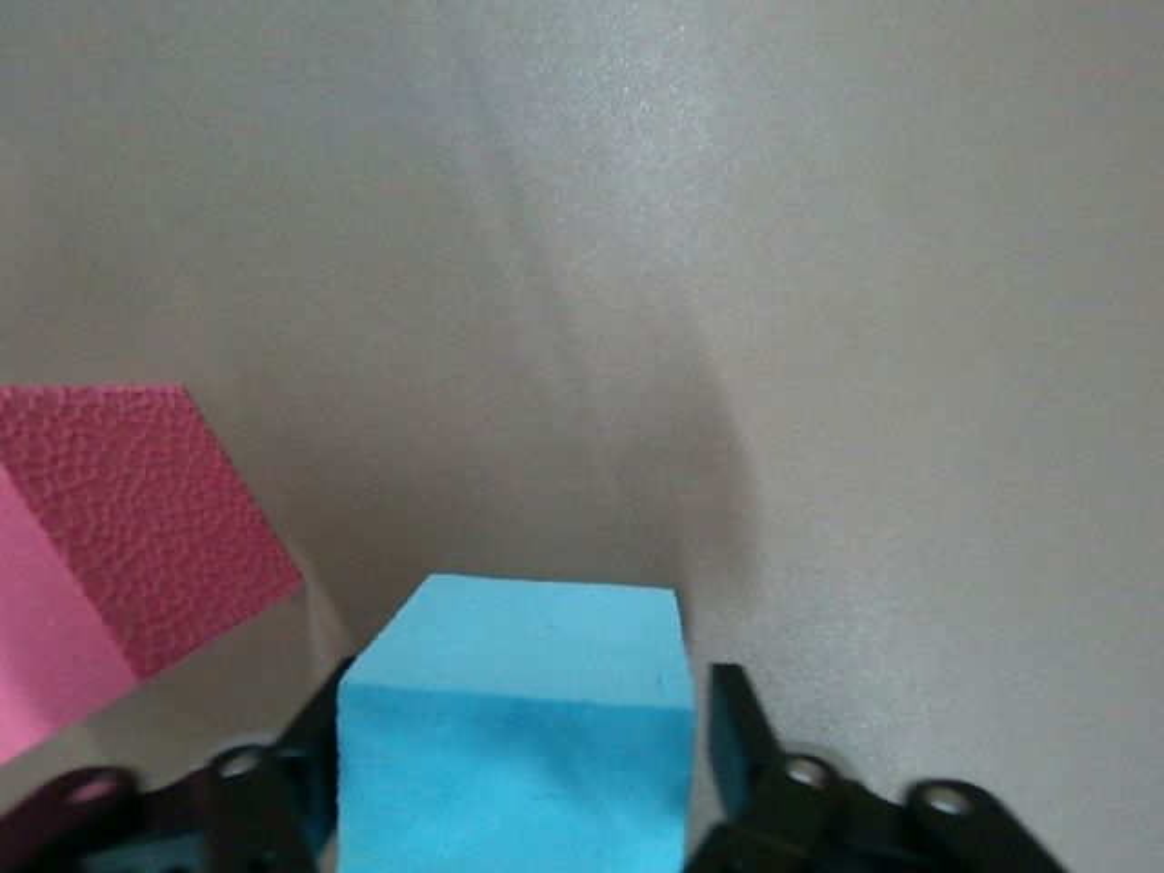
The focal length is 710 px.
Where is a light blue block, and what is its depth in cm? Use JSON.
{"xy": [519, 713], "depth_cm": 11.7}
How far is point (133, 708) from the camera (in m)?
0.186
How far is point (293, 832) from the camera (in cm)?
8.7
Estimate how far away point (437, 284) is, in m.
0.169
